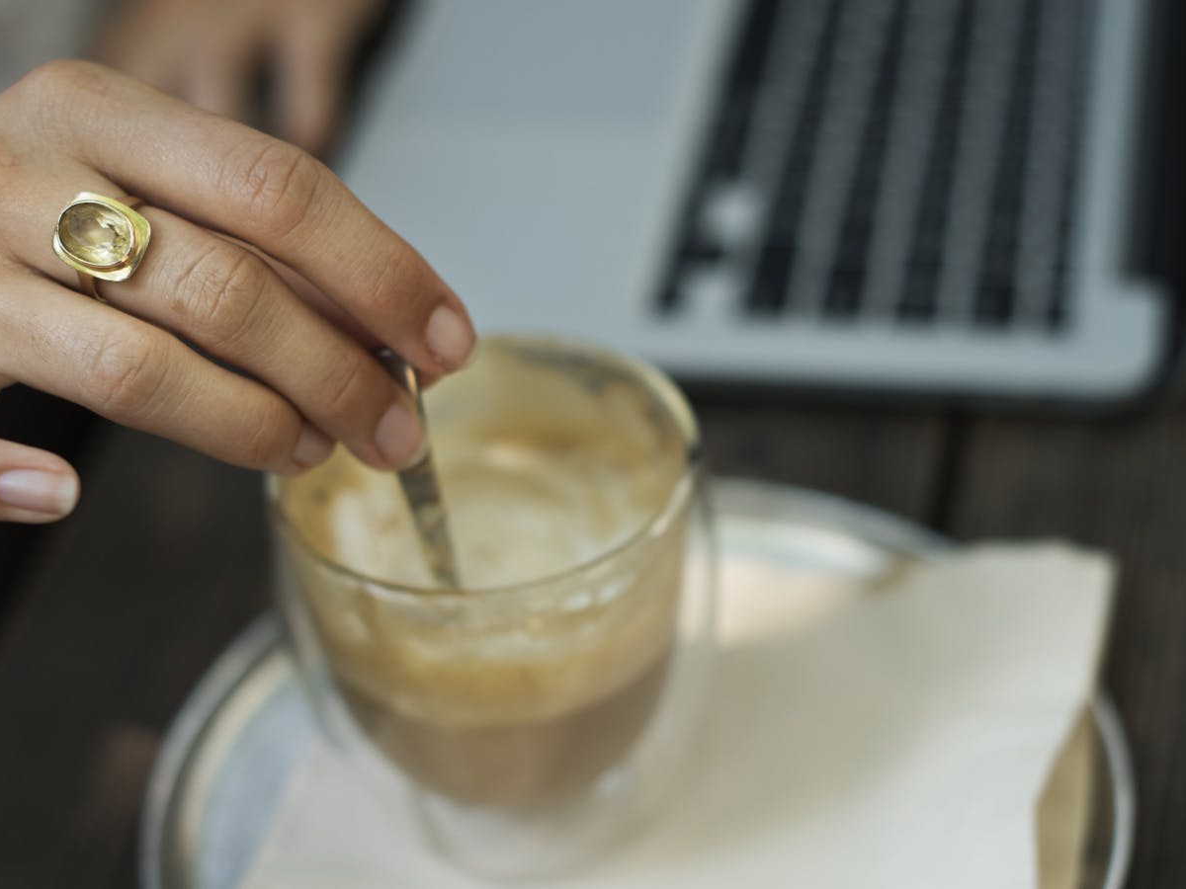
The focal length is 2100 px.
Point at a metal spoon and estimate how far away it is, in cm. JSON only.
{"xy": [426, 486], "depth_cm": 42.6}
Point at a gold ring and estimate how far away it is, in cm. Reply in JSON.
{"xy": [102, 239], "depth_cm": 37.2}
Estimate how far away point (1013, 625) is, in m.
0.472
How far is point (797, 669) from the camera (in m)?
0.494
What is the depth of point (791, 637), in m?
0.503
